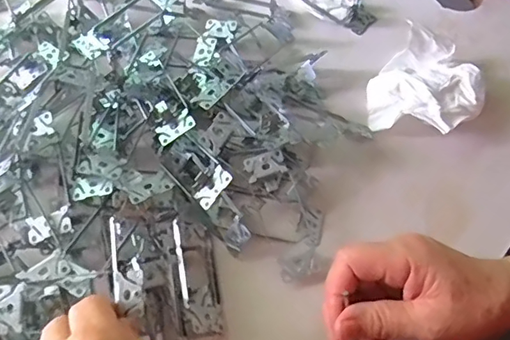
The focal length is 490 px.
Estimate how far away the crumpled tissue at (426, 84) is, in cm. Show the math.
Edges: (366, 87), (485, 87)
Real size ≈ 11.4 cm
Size in the image = 485 - 366 = 119 px
Depth = focal length × real size / size in the image = 490 × 11.4 / 119 = 46.9 cm
